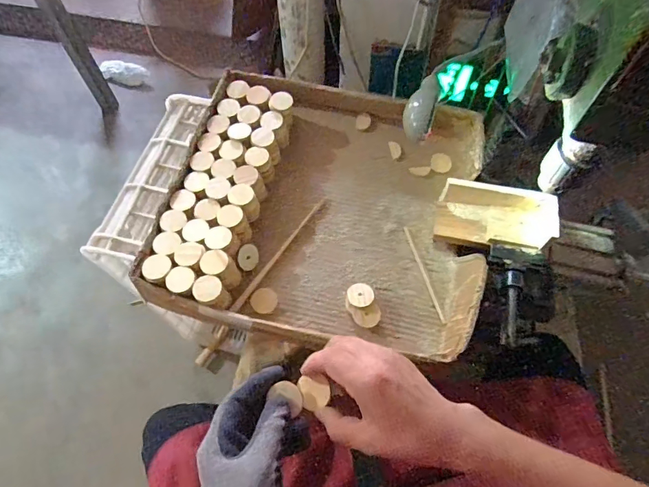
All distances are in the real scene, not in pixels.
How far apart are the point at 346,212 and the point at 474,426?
374 mm

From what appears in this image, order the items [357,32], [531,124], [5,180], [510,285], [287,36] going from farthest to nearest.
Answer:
[5,180] → [287,36] → [357,32] → [531,124] → [510,285]

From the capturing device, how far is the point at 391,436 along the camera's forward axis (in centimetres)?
35.4

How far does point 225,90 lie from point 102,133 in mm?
1051

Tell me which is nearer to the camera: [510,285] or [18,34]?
[510,285]

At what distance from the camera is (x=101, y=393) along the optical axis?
106.6 centimetres

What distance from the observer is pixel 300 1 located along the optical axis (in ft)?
3.156

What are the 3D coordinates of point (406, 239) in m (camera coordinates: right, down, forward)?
(0.119, -0.005, 0.626)

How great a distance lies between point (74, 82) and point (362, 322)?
1611mm

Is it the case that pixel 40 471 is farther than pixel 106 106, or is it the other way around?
pixel 106 106

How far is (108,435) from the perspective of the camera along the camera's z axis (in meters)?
1.047

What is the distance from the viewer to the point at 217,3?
1.834 meters

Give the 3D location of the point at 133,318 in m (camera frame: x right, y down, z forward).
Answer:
(-0.484, 0.190, 1.102)

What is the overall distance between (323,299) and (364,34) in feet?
2.163

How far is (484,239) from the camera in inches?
23.45

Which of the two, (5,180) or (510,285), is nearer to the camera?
(510,285)

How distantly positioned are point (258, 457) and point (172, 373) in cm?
86.0

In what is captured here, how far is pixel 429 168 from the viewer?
2.202ft

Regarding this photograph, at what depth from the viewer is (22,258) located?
129.8 centimetres

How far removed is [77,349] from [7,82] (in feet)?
3.820

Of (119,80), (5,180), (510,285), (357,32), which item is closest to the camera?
(510,285)

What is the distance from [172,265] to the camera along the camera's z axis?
55.1cm

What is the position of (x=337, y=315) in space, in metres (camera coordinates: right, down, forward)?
(0.017, 0.095, 0.575)
